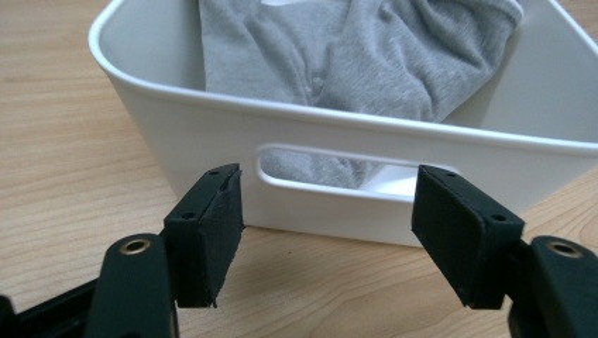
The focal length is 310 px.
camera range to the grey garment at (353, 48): 18.4 cm
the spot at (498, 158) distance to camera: 9.7 cm
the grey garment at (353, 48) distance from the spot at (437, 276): 13.8 cm
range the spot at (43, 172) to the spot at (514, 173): 23.4 cm
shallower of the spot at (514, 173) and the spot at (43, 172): the spot at (514, 173)
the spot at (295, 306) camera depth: 14.7 cm
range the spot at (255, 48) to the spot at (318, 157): 6.7 cm
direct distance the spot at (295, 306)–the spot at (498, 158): 10.8 cm
